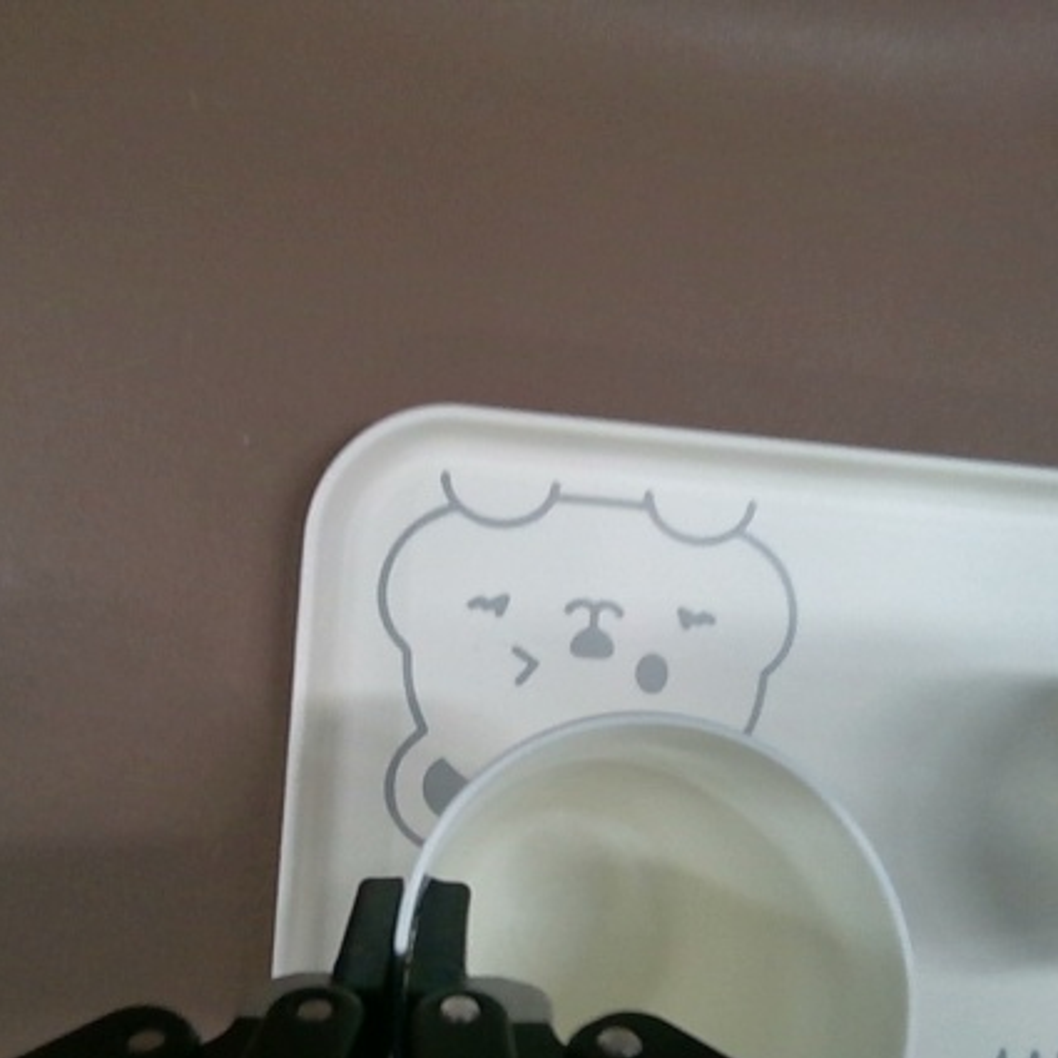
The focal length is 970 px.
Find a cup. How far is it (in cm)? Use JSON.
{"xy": [648, 860], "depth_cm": 19.8}
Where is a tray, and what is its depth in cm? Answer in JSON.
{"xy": [942, 633], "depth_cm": 24.6}
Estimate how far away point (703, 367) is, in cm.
24.2
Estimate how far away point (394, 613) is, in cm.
22.7
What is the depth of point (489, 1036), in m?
0.114
